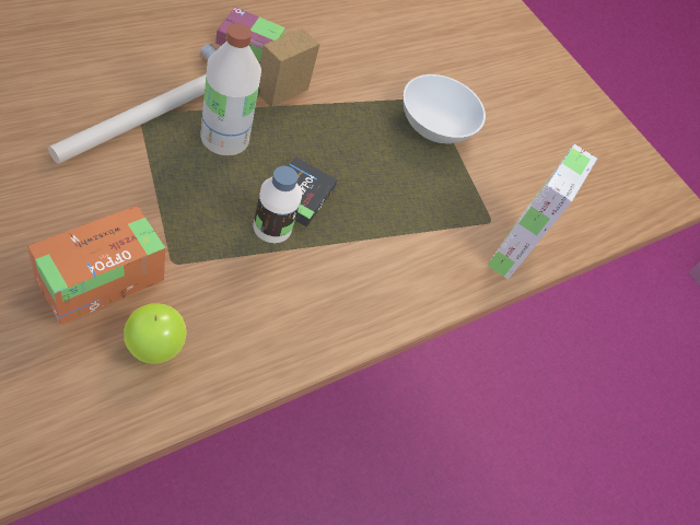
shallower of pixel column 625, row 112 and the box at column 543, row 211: The box at column 543, row 211.
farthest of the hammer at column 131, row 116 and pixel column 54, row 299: The hammer at column 131, row 116.
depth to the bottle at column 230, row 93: 88 centimeters.
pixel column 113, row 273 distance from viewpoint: 76 centimeters.
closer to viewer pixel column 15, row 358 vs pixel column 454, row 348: Pixel column 15, row 358.
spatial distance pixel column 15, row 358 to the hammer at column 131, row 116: 37 centimeters.
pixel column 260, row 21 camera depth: 111 centimeters.
